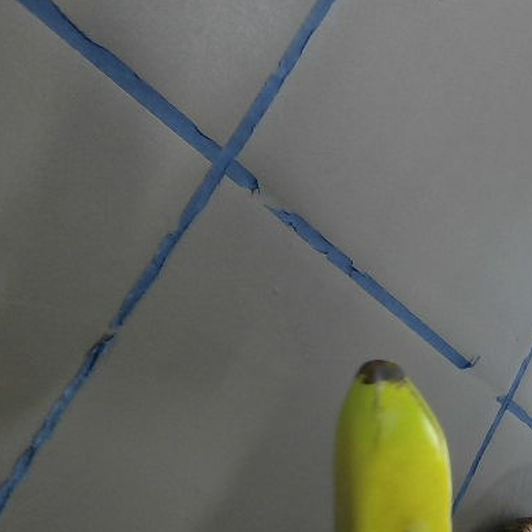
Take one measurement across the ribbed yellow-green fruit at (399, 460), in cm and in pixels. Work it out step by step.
Actual size ≈ 3.0 cm
Edge pixels: (335, 460), (449, 460)
Size in the image = 449 - 335 = 114 px
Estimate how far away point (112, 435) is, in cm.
33.4
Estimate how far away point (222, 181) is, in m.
0.347
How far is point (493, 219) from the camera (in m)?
0.523
